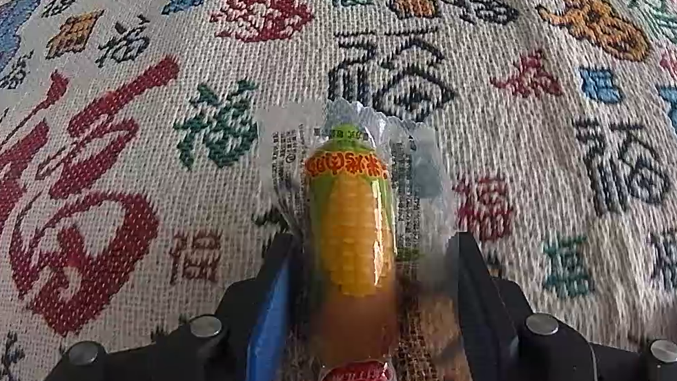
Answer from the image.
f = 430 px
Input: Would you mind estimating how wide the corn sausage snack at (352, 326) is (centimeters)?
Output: 2.1 cm
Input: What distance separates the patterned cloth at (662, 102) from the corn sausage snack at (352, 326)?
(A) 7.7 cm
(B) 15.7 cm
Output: B
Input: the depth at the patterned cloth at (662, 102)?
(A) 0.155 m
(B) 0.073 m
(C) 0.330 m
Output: A
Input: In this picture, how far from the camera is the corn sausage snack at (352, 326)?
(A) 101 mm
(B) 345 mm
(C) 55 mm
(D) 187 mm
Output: A
